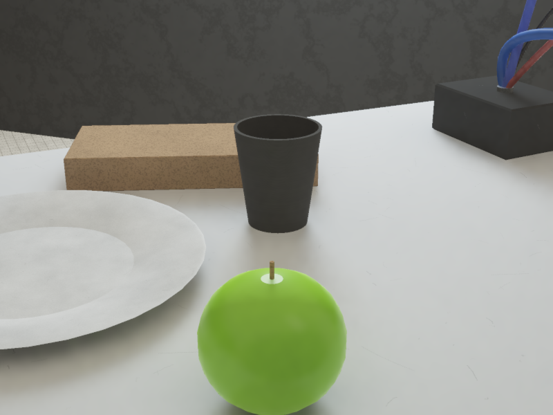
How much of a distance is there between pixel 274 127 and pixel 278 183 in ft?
0.229

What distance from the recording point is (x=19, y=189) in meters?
0.755

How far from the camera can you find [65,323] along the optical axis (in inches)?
19.98

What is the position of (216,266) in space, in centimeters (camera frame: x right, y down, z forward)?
(-4.7, 4.5, 60.7)

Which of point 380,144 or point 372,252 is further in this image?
point 380,144

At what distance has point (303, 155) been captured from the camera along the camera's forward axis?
0.634 metres

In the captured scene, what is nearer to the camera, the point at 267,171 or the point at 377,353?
the point at 377,353

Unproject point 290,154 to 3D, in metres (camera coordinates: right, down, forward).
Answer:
(0.011, -0.042, 0.628)

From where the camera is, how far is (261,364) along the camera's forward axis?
400 millimetres

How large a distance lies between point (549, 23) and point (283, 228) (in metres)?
2.403

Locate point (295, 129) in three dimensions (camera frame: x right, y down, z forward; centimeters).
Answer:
(1.7, -6.8, 68.5)

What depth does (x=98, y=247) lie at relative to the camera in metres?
0.629

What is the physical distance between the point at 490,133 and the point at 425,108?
0.610 ft

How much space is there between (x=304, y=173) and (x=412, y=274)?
12.2 cm

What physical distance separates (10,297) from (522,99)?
1.862 feet

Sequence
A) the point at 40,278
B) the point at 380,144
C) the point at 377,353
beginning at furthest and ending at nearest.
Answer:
1. the point at 380,144
2. the point at 40,278
3. the point at 377,353

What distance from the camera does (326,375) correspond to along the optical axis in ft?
1.357

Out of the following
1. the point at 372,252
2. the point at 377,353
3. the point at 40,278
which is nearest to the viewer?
the point at 377,353

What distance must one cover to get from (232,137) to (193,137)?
0.128 feet

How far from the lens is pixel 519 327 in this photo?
0.525 m

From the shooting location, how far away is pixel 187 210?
0.708 metres

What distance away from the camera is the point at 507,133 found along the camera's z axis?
0.822 metres

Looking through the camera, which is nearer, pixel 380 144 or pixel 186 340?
pixel 186 340
